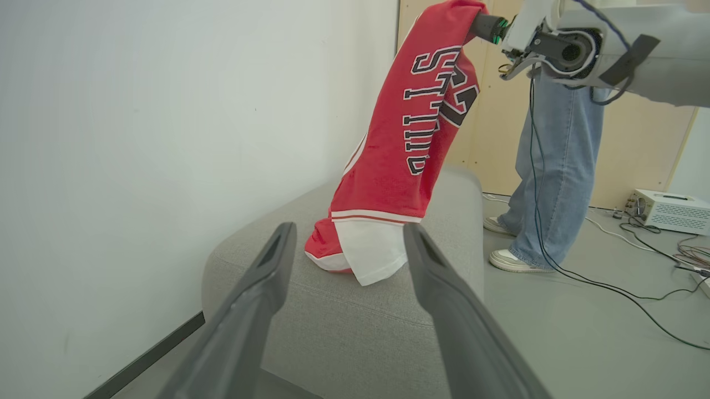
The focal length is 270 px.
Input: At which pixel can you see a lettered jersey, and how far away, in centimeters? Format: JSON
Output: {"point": [410, 127], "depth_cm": 37.5}
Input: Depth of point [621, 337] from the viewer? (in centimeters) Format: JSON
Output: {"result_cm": 75.5}
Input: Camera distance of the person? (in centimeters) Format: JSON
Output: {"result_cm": 87.6}
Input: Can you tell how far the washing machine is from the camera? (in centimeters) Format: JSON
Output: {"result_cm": null}
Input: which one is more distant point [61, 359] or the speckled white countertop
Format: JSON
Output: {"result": null}
